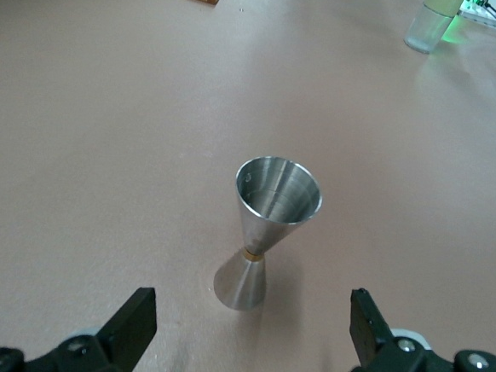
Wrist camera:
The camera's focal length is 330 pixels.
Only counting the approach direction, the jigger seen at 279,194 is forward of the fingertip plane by 1.5 inches.
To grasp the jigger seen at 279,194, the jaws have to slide right.
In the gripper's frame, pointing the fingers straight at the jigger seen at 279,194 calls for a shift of 0.5 inches to the right and 1.7 inches up.
